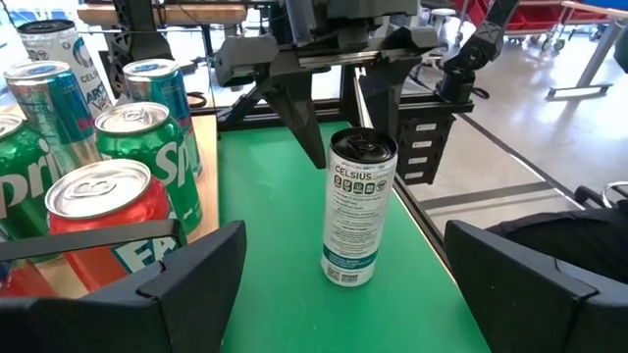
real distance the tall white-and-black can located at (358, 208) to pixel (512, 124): 108.5 inches.
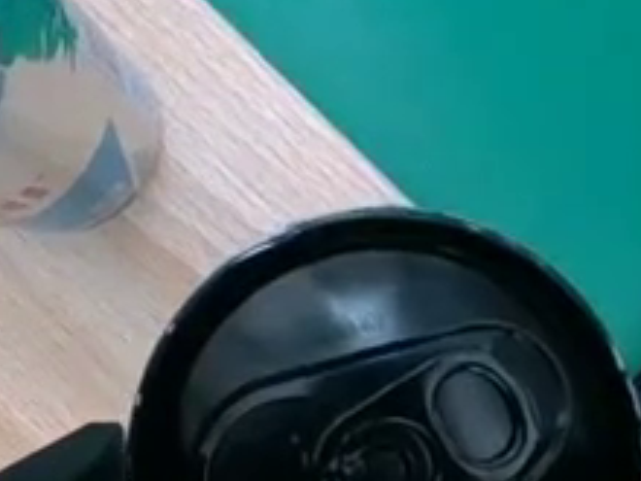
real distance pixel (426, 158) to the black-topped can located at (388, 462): 7.6 inches.
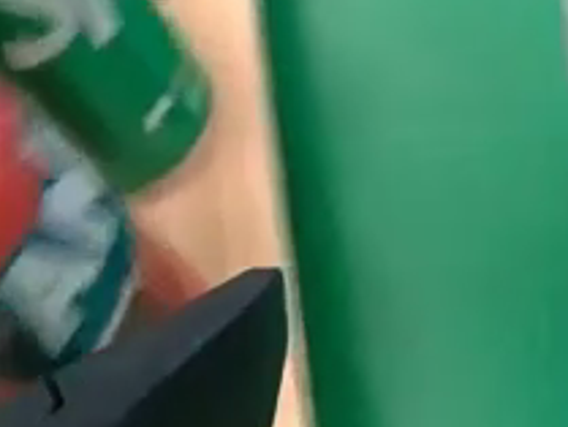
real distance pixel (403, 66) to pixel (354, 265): 3.6 inches.
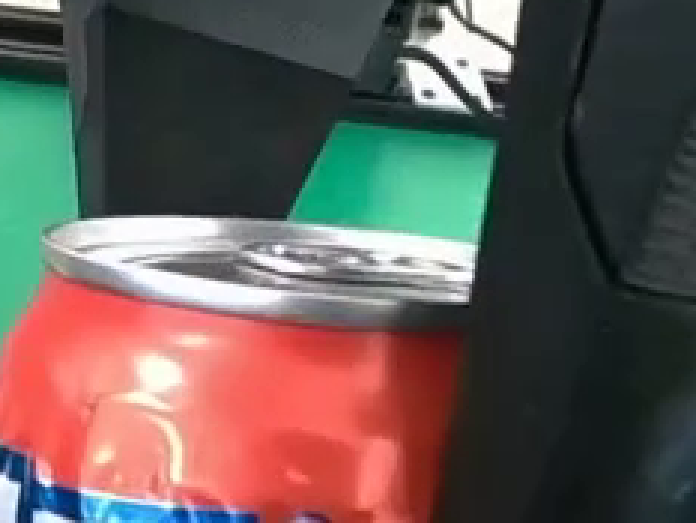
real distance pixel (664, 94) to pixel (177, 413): 1.5 inches.
